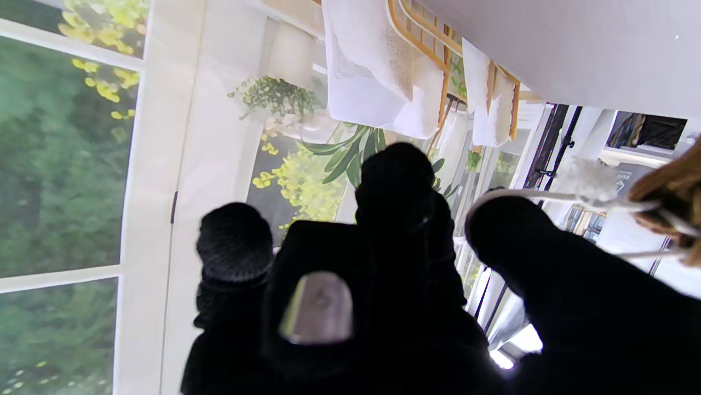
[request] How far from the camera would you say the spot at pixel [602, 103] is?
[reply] 67.6 cm
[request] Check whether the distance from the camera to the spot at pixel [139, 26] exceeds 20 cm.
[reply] Yes
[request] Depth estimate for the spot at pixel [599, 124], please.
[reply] 129.4 cm
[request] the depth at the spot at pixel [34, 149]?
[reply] 25.1 cm
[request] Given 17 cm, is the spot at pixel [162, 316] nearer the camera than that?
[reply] No
